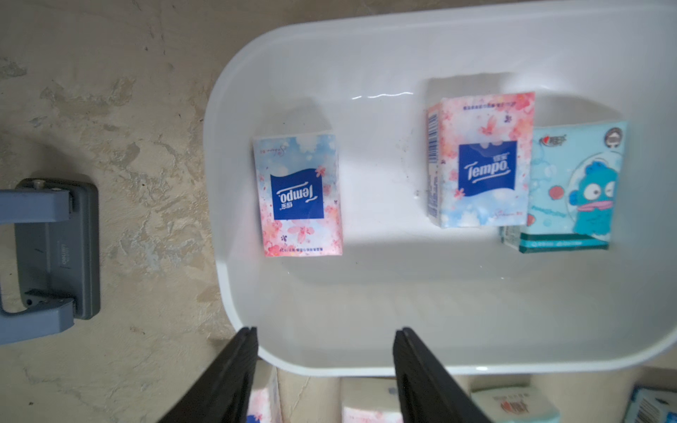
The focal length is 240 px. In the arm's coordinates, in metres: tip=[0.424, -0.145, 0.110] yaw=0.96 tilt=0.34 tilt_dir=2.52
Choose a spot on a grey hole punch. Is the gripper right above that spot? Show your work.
Grey hole punch: pixel (50, 209)
Going straight down, the gripper lands at: (327, 259)
Offset right in the image: about -0.184 m
Offset up in the image: about 0.041 m
Image right, in the arm's axes = (cos(yaw), sin(yaw)) = (cos(0.96), sin(0.96)) = (0.574, 0.819)
Image up, in the arm's axes = (-sin(yaw), cos(yaw)) = (-0.819, 0.574)
Move = offset right * image right + offset up * image up = -0.184 * (0.574, 0.819) + 0.041 * (-0.819, 0.574) = (-0.139, -0.127) m
Target = tip + move = (0.424, -0.145) + (-0.139, -0.127) = (0.285, -0.272) m
Length of the move = sqrt((-0.139)^2 + (-0.127)^2) = 0.188 m
Lined up (within 0.02 m)? 0.188 >= 0.02, so no
